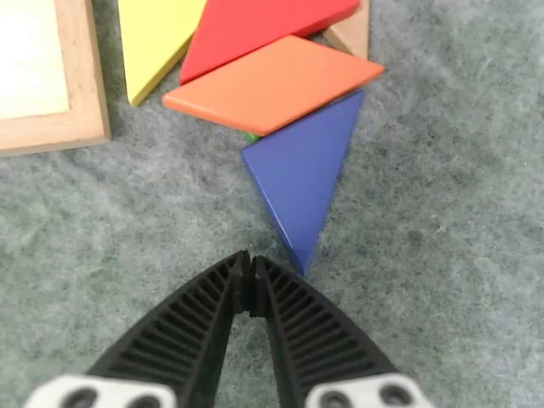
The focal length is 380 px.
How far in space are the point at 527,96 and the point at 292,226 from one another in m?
0.111

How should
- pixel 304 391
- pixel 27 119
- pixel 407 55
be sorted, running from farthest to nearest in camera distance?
pixel 407 55 → pixel 27 119 → pixel 304 391

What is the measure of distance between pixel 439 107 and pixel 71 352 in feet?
0.514

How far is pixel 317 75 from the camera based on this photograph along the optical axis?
12.8 centimetres

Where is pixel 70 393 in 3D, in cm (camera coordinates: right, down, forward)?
(-3.6, 3.5, 7.0)

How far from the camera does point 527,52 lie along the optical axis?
0.509 ft

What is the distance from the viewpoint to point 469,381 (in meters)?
0.141

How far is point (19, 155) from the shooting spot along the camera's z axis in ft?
0.426

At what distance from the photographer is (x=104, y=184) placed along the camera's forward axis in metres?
0.132

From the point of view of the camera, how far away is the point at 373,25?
0.486 ft

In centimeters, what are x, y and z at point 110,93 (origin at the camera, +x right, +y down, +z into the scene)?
(-5.4, -3.7, 13.5)

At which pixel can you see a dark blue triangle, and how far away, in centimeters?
(302, 178), 12.8 centimeters

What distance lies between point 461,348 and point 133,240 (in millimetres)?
124

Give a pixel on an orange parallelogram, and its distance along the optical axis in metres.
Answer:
(272, 85), 0.125 metres

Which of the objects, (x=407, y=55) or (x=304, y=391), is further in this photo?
(x=407, y=55)

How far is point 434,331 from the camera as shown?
14.2 centimetres

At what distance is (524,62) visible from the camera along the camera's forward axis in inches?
6.09

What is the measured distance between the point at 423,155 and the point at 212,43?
86 millimetres
